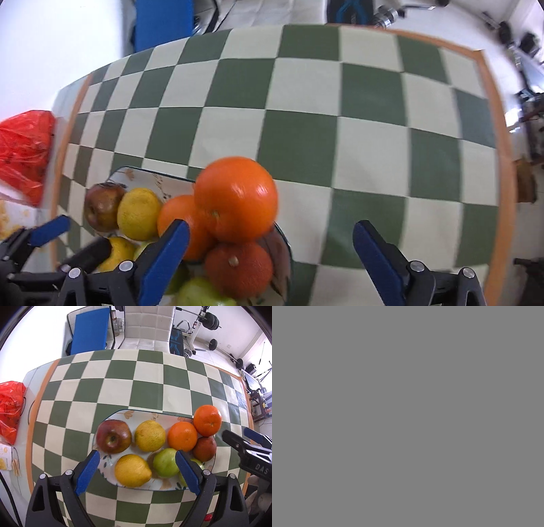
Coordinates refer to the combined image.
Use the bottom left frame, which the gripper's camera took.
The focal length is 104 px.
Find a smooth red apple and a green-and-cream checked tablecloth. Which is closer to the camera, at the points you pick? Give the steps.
Smooth red apple: at (114, 438), depth ≈ 15.7 cm
Green-and-cream checked tablecloth: at (119, 382), depth ≈ 25.1 cm
Compare the depths: 15.7 < 25.1
Closer to the camera: smooth red apple
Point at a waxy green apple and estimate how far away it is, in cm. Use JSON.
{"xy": [166, 465], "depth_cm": 15.3}
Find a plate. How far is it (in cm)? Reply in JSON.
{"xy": [119, 414], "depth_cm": 20.7}
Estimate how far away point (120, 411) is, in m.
0.205
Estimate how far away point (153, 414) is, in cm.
20.7
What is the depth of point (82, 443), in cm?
21.5
